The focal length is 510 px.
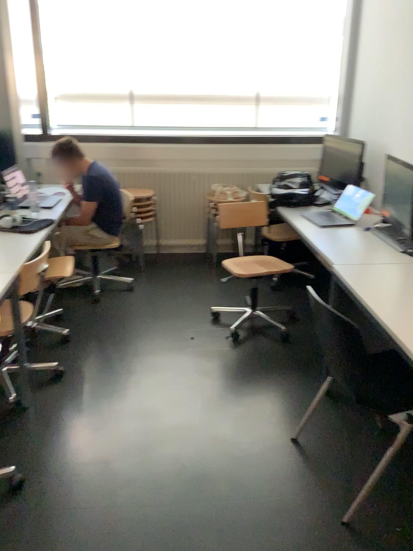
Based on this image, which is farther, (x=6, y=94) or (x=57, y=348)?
(x=6, y=94)

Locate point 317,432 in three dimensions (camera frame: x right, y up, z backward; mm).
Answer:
(536, -755, -2444)

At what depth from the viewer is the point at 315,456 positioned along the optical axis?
2285mm

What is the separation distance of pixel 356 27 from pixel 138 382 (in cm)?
339

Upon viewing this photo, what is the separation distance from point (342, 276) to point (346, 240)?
2.02 feet

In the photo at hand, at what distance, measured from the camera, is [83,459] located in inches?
89.5

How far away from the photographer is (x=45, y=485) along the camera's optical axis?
2.13 meters

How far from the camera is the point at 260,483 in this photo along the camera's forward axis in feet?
7.03

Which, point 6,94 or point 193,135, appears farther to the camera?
point 193,135

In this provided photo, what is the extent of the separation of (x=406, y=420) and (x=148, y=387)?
1.40 metres

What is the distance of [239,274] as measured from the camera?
3284 millimetres

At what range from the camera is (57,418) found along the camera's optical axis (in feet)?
8.36

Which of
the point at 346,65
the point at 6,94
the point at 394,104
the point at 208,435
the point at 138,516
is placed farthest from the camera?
the point at 346,65

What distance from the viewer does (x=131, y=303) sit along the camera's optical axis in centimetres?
388

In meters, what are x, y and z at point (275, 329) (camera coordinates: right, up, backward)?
(0.46, -0.37, -3.45)

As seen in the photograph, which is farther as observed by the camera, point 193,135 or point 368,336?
point 193,135

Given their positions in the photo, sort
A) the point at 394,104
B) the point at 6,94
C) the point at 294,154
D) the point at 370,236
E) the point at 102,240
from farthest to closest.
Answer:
the point at 294,154
the point at 6,94
the point at 102,240
the point at 394,104
the point at 370,236

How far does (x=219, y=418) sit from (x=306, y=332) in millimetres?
1134

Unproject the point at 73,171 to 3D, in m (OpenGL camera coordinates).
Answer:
(-0.96, 0.75, -3.71)

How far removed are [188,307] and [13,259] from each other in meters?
1.57

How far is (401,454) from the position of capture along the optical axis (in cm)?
224

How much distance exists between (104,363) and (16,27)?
2909 mm

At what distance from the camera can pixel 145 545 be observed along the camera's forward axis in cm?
186
